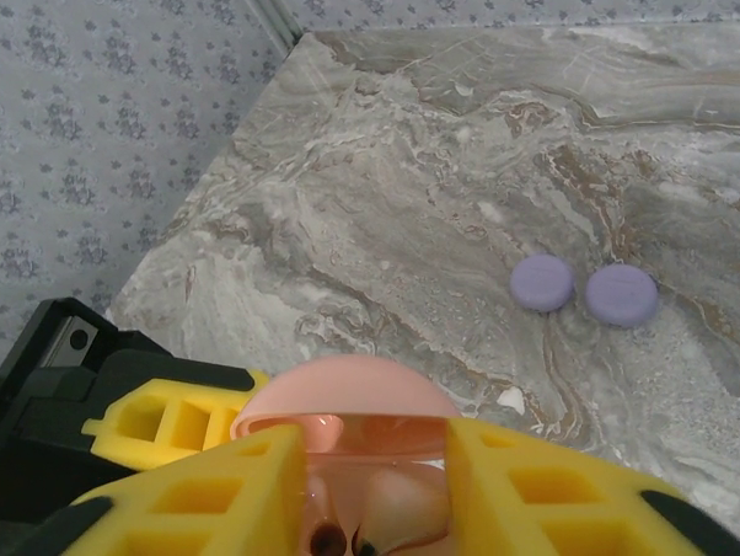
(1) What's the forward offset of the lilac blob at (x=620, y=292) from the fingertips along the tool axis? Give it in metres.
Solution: The fingertips would come level with the lilac blob at (x=620, y=292) after a forward move of 0.241 m.
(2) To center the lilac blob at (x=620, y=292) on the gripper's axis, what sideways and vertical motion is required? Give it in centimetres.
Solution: Aligning the claw with the lilac blob at (x=620, y=292) in the gripper frame takes 18.6 cm to the right and 10.0 cm down.
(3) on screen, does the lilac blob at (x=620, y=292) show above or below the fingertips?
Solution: In the image, the lilac blob at (x=620, y=292) is above the fingertips.
